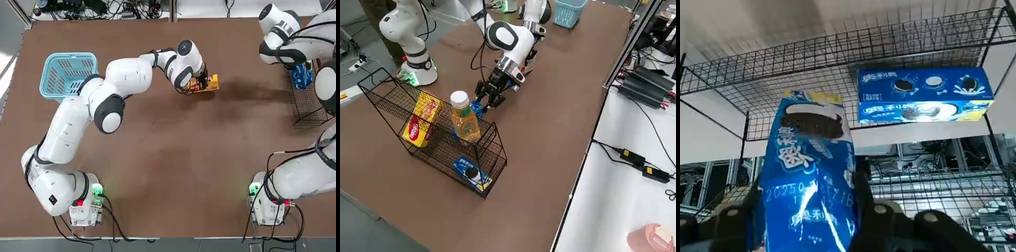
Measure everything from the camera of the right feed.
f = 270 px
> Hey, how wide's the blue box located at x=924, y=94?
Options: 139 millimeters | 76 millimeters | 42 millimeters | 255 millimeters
76 millimeters
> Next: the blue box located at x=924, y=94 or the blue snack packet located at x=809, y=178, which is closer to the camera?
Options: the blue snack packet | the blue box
the blue snack packet
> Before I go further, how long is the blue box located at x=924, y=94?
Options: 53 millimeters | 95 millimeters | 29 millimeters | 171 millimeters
171 millimeters
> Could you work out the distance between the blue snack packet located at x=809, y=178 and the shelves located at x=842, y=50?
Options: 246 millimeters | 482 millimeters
246 millimeters
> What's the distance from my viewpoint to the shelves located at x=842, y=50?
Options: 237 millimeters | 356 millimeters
356 millimeters
